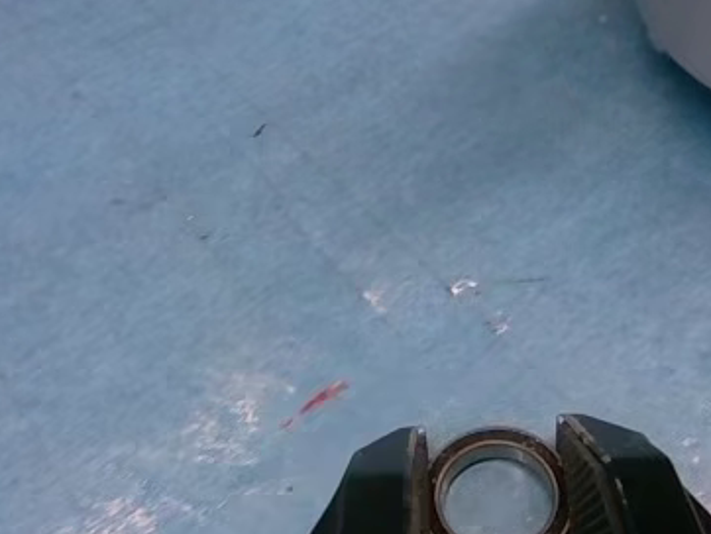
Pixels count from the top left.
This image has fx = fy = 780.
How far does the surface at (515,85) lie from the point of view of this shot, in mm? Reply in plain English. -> The depth is 148 mm.
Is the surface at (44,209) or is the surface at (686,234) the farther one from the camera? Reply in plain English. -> The farther one is the surface at (44,209).
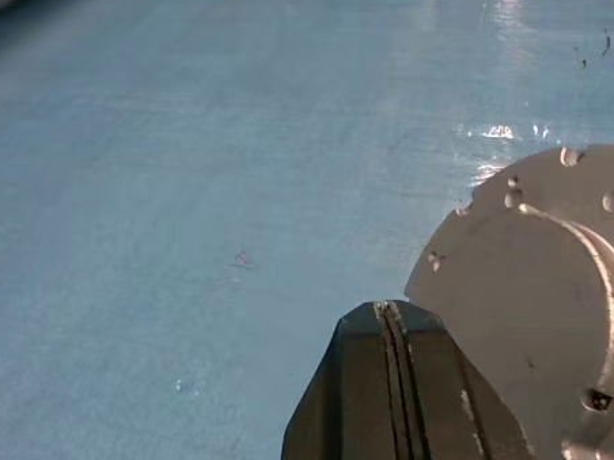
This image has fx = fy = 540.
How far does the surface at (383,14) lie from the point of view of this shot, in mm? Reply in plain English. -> The depth is 396 mm.
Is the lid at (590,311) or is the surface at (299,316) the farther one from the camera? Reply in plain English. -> The farther one is the surface at (299,316).
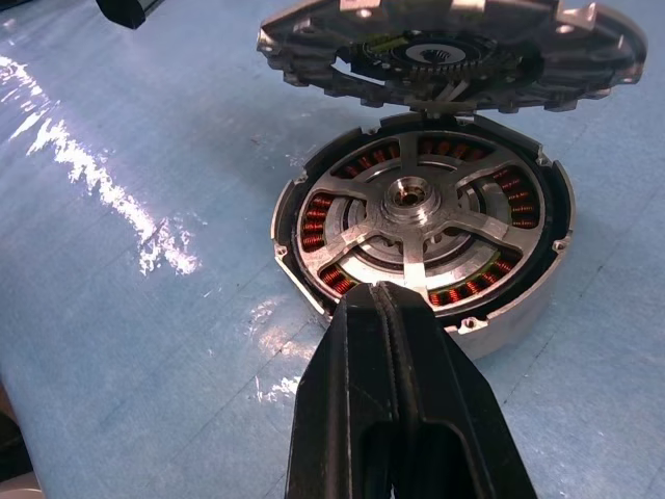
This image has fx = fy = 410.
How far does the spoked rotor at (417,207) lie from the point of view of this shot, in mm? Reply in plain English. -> The depth is 130 mm.
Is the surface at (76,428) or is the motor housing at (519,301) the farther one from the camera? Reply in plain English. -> The farther one is the surface at (76,428).
